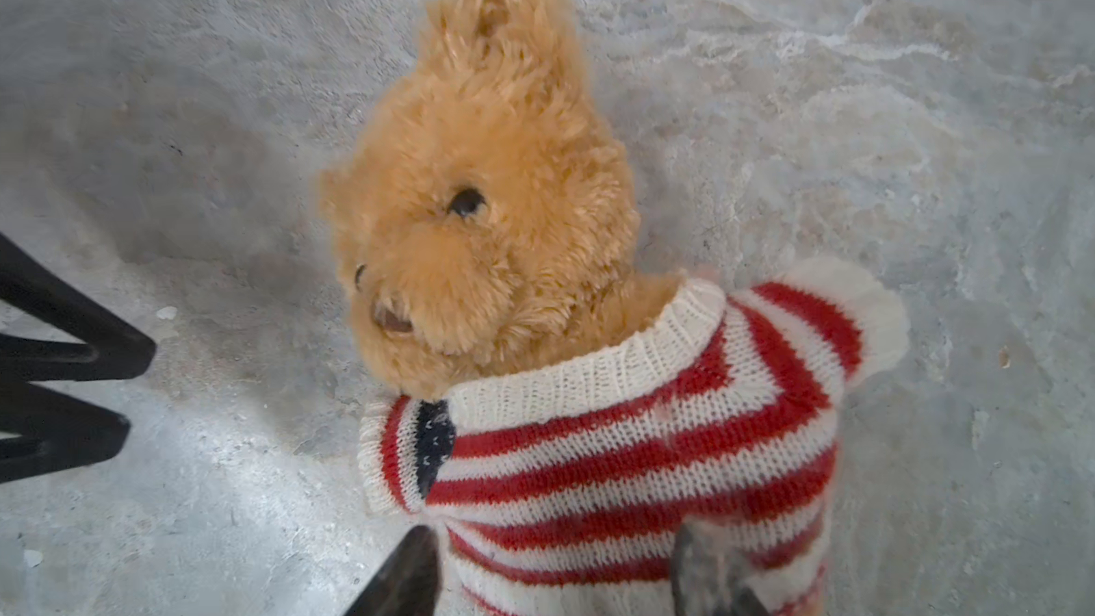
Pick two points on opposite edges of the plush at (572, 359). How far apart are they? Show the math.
Real size ≈ 18.8 cm
Endpoints: (353, 151), (820, 593)
Size in the image = √((820 − 353)² + (593 − 151)²) = 643 px
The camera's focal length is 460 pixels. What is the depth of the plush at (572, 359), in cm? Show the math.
Depth = focal length × real size ÷ size in the image = 460 × 18.8 ÷ 643 = 13.4 cm
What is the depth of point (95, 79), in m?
0.258
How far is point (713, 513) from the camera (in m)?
0.121
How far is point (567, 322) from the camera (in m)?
0.142
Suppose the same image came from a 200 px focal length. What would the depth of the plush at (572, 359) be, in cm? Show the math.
Depth = focal length × real size ÷ size in the image = 200 × 18.8 ÷ 643 = 5.8 cm
